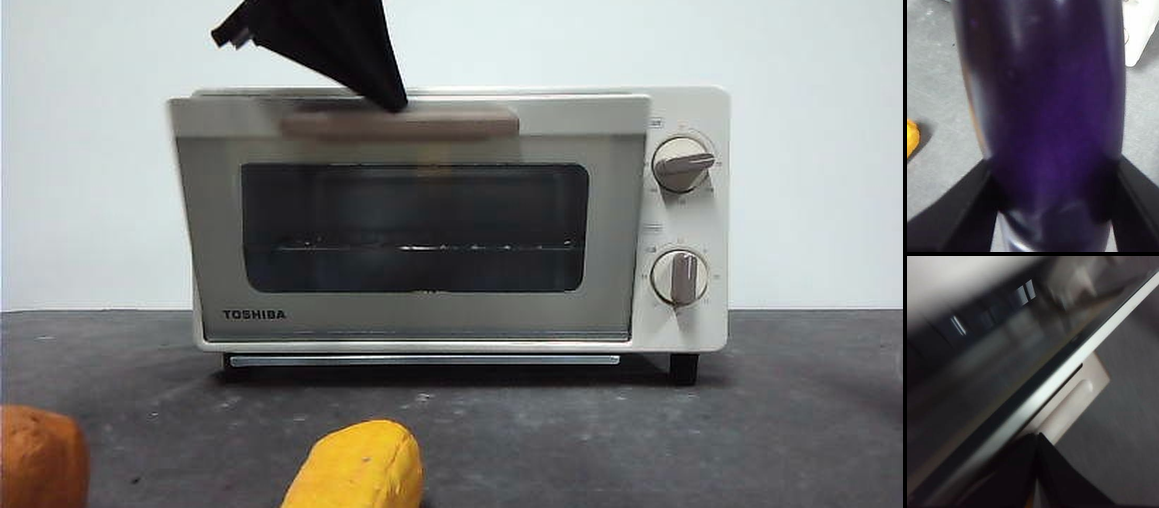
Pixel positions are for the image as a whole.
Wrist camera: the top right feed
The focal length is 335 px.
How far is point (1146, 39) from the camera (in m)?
0.396
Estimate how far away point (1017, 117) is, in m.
0.080
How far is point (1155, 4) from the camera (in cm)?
34.0
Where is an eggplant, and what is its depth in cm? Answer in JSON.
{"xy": [1040, 67], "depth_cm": 7.4}
